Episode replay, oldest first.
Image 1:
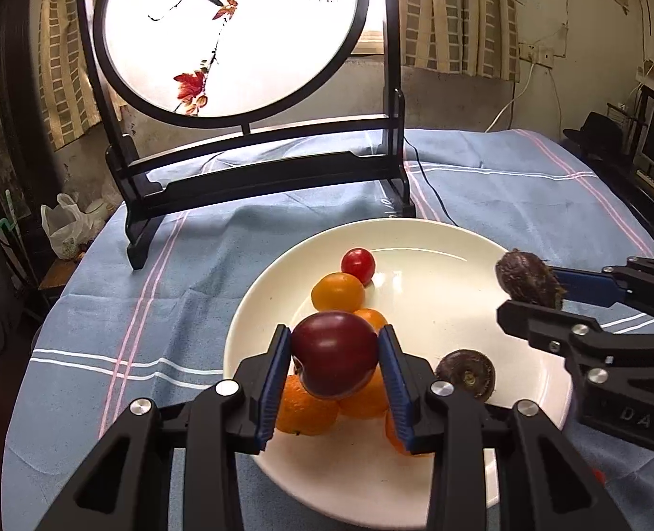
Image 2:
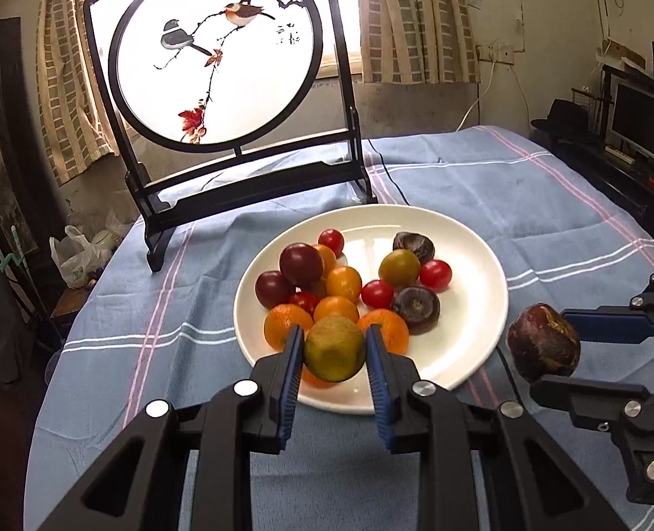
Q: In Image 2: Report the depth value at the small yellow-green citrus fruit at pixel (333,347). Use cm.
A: ~11cm.
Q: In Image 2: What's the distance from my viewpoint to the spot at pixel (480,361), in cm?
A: ~18cm.
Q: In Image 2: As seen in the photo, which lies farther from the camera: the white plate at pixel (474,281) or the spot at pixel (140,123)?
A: The spot at pixel (140,123).
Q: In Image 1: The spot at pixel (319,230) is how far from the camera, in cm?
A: ~33cm.
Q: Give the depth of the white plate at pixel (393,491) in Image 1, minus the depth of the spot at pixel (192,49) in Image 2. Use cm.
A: -14cm.
